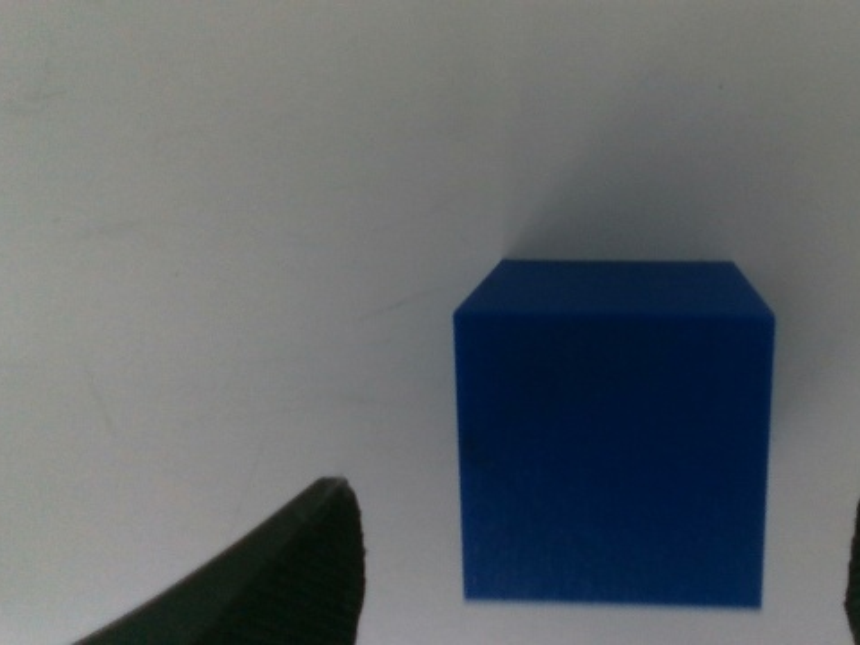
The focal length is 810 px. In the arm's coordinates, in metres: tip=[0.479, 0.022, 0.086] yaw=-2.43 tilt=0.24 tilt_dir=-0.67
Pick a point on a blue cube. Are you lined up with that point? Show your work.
Blue cube: at (617, 350)
Where the gripper would land: (601, 521)
Offset right in the image ≈ 0.003 m
Offset up in the image ≈ 0.028 m
Image right, in the arm's axes = (cos(yaw), sin(yaw)) = (cos(-2.43), sin(-2.43)) = (-0.757, -0.653)
Image up, in the arm's axes = (-sin(yaw), cos(yaw)) = (0.653, -0.757)
Move = offset right · image right + offset up · image up = 0.003 · (-0.757, -0.653) + 0.028 · (0.653, -0.757) = (0.016, -0.023) m
Goal = tip + move = (0.479, 0.022) + (0.016, -0.023) = (0.495, -0.001) m
Length of the move = √(0.016² + (-0.023)²) = 0.028 m
Lined up (within 0.02 m)? 0.028 ≥ 0.02, so no
